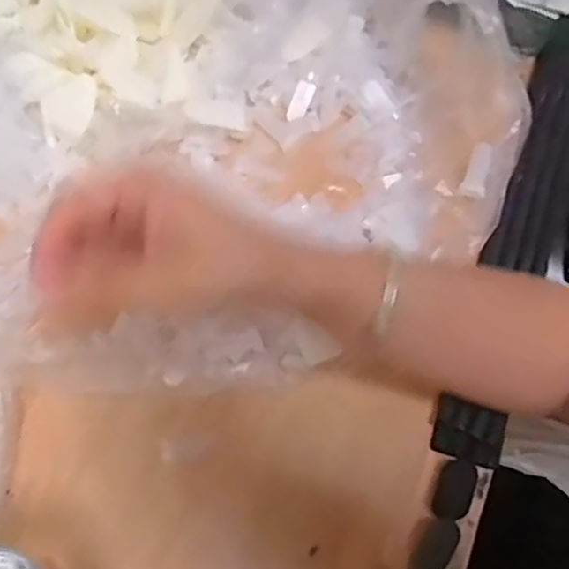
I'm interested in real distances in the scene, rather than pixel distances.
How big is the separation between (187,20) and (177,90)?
2.13 inches

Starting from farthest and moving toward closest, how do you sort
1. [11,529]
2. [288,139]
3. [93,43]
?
[288,139] > [93,43] > [11,529]

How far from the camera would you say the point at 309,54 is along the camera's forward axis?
1.573ft

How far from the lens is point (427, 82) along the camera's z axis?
476 mm

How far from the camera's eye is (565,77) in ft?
1.652

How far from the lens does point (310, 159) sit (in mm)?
469

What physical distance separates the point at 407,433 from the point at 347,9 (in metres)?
0.328

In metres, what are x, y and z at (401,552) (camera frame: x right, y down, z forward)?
(0.072, 0.166, 0.355)

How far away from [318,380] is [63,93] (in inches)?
10.61

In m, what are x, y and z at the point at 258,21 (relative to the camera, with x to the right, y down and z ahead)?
(-0.024, -0.206, 0.493)

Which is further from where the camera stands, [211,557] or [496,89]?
[496,89]

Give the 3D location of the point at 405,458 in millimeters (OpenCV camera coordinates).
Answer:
(77, 114, 378)

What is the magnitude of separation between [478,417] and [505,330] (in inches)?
2.78

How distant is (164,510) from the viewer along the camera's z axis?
349mm

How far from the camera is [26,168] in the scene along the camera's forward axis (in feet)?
1.396

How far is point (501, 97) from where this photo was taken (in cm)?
43.7

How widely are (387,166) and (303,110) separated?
0.268ft

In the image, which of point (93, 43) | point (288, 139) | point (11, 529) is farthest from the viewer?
point (288, 139)

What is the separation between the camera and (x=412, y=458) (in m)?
0.379

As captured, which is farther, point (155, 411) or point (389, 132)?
point (389, 132)

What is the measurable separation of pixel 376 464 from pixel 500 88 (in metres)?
0.268

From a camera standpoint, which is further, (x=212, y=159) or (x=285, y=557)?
(x=212, y=159)

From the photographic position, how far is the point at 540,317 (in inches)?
13.04
